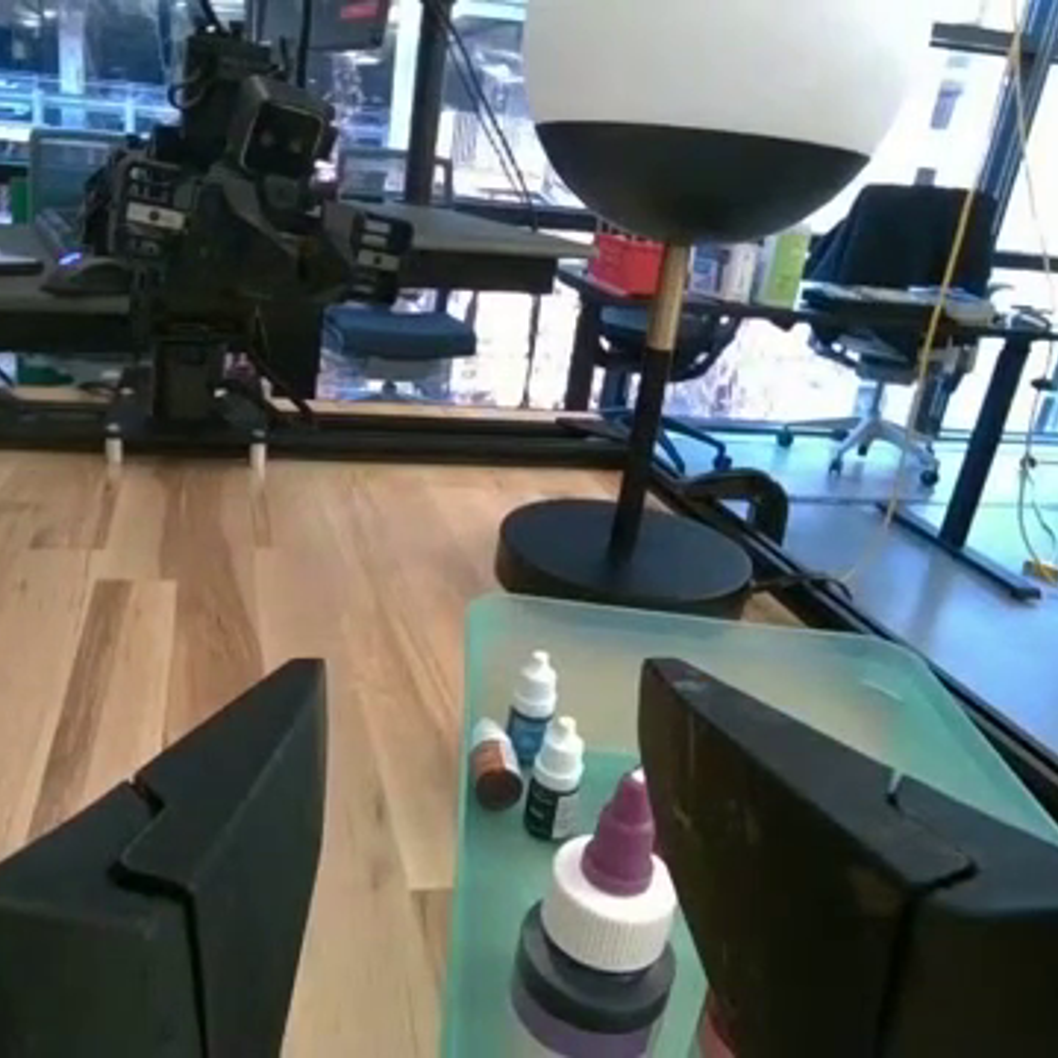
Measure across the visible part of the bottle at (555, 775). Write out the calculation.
Actual size ≈ 4.8 cm
Endpoints: (546, 839), (564, 717)
Size in pixels = sqrt((564 - 546)^2 + (839 - 717)^2) = 123 px
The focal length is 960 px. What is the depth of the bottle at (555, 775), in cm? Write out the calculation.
Distance from the camera = focal length * actual size / size in pixels = 960 * 4.8 / 123 = 37.5 cm
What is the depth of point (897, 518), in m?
3.426
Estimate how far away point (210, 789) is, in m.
0.074
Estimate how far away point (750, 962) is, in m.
0.080
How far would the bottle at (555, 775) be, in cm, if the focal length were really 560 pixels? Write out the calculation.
Distance from the camera = focal length * actual size / size in pixels = 560 * 4.8 / 123 = 21.9 cm
